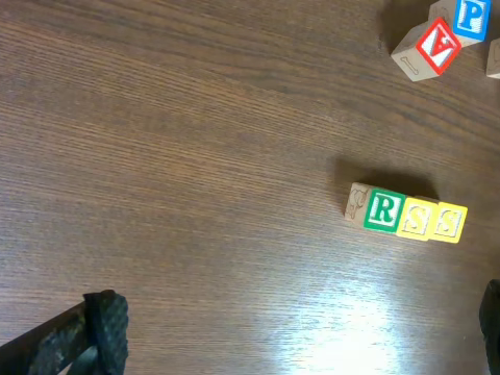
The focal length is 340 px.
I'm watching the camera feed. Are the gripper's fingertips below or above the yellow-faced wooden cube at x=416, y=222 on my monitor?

Below

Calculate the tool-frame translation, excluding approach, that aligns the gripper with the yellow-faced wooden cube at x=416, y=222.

Right 9.5 cm / down 6.5 cm

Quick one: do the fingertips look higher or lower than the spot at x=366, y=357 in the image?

Higher

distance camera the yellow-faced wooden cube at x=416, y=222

~25.9 cm

